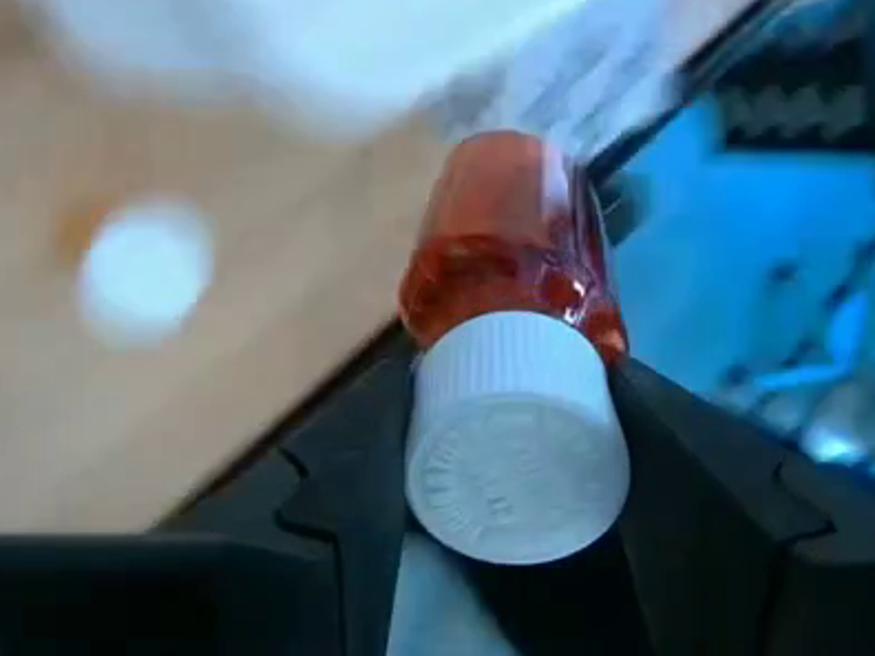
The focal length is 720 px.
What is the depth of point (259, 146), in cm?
34.6
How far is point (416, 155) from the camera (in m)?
0.400
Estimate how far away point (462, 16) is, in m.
0.400
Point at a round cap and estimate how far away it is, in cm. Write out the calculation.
Pixel: (520, 458)
Edges: (518, 312), (518, 562)
Size in the image = 562 − 312 = 250 px
Physical size ≈ 3.4 cm
Distance from the camera = focal length × physical size ÷ size in the image = 720 × 3.4 ÷ 250 = 9.8 cm
